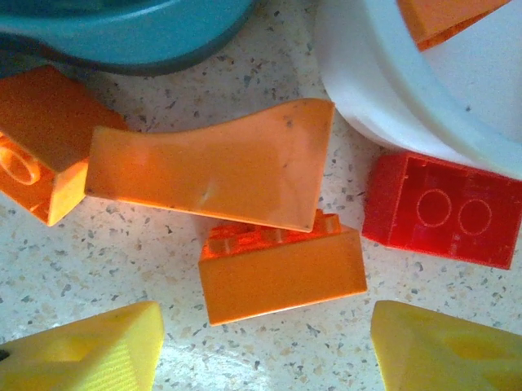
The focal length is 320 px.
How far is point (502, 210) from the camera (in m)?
0.109
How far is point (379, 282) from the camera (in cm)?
13.0
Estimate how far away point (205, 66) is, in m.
0.116
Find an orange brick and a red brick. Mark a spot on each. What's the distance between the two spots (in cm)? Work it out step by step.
Orange brick: at (281, 273), depth ≈ 9.2 cm
Red brick: at (444, 208), depth ≈ 10.8 cm
Gap across the image ≈ 5.9 cm
Depth gap = 10.8 - 9.2 = 1.6 cm
Distance = √(gap across the image² + depth gap²) = √(5.9² + 1.6²) = 6.1 cm
